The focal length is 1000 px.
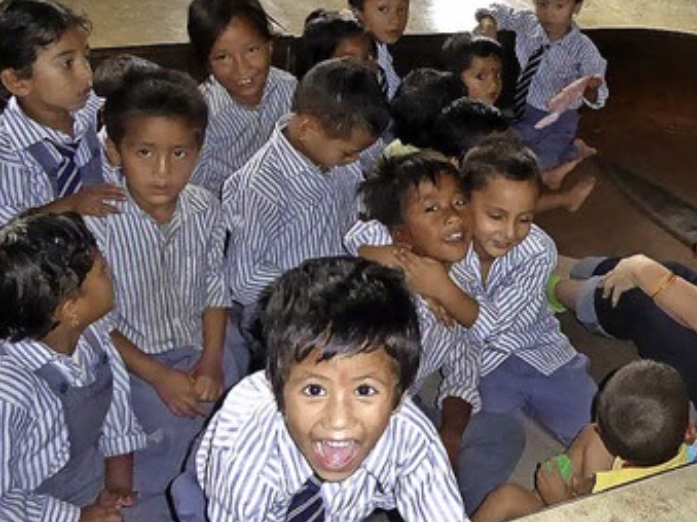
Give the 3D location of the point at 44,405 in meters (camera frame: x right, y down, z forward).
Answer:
(-0.58, 0.28, 1.95)

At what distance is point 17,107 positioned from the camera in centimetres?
263

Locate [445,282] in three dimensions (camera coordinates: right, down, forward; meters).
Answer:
(0.22, 0.05, 2.27)

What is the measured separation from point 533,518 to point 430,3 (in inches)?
124

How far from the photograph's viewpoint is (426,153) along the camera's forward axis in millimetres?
2407

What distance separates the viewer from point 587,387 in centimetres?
267

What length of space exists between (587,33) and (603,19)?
0.24 meters

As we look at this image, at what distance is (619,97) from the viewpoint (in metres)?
4.68

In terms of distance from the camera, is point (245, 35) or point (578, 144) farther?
point (578, 144)

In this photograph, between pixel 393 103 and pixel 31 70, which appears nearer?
pixel 31 70

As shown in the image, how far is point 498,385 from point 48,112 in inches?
54.0

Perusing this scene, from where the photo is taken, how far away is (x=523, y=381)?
8.69 ft

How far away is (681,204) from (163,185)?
2.70 metres

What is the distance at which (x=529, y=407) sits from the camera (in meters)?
2.73

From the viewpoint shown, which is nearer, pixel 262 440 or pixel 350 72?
pixel 262 440

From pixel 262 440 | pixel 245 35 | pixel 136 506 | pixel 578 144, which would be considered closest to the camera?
pixel 262 440

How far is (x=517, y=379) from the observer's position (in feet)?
8.68

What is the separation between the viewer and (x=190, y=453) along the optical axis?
2.25 m

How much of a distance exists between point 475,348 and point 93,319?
0.99 meters

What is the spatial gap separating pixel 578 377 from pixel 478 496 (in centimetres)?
45

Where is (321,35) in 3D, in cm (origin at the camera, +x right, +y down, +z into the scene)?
(-8, -72, 323)

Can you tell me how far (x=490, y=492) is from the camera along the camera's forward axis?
8.01 ft

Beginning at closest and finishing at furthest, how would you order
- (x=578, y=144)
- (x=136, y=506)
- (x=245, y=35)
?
(x=136, y=506), (x=245, y=35), (x=578, y=144)
